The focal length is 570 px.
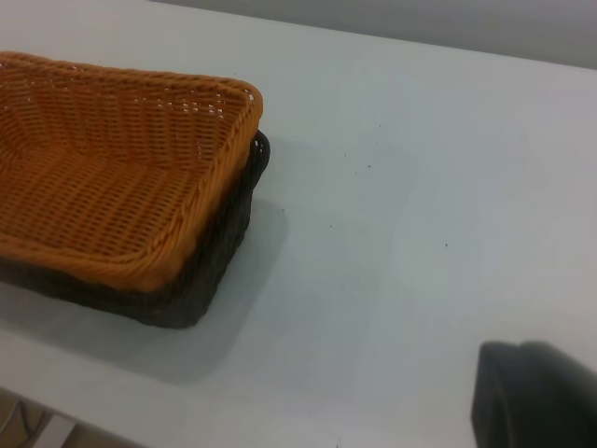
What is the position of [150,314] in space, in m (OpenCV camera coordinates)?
(-0.097, 0.058, 0.389)

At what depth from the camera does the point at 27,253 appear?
1.154ft

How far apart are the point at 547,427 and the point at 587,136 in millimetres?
542

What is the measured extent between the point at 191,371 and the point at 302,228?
15.4 cm

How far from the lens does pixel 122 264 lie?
34.1cm

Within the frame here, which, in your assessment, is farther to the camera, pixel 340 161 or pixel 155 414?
pixel 340 161

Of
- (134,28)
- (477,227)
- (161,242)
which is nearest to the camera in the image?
(161,242)

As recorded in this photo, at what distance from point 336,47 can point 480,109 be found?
18.2 centimetres

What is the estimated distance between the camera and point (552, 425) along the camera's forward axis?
0.299 feet

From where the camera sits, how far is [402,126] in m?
0.57

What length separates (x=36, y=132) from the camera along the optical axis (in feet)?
1.79

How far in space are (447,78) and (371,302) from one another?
0.30 metres

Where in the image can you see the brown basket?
[103,187]

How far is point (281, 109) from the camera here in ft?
1.95

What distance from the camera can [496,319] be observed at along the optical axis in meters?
0.43

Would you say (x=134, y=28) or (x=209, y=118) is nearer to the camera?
(x=209, y=118)

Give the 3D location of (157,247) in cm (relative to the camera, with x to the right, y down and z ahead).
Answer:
(-8.3, 1.2, 34.8)

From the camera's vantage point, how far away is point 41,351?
0.43 metres
